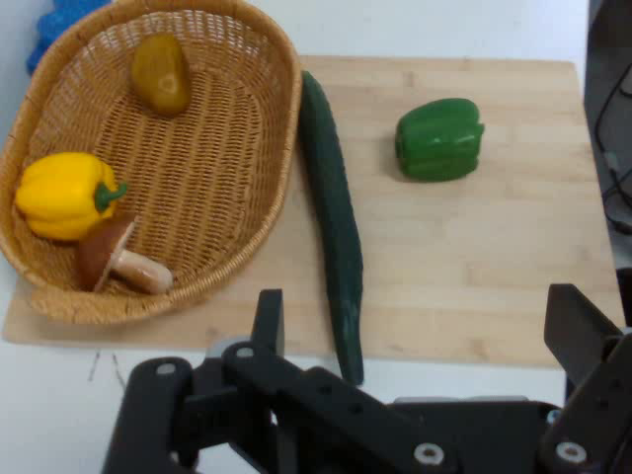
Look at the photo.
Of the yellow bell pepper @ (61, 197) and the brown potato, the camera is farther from the brown potato.
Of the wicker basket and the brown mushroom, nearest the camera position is the brown mushroom.
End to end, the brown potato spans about 9 centimetres.
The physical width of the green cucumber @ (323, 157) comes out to 3 centimetres.
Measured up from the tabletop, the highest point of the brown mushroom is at 6 centimetres.
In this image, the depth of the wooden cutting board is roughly 57 centimetres.
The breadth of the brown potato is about 6 centimetres.
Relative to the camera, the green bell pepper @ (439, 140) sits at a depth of 57 centimetres.
